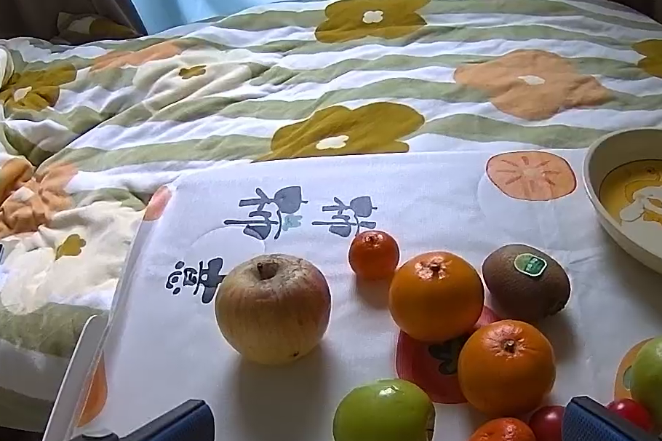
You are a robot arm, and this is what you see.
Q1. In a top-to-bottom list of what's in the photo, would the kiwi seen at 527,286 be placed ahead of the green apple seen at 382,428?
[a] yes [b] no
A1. [a] yes

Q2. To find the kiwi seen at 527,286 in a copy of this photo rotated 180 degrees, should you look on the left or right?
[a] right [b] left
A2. [b] left

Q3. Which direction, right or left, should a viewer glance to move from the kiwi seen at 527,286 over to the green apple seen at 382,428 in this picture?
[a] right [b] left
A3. [b] left

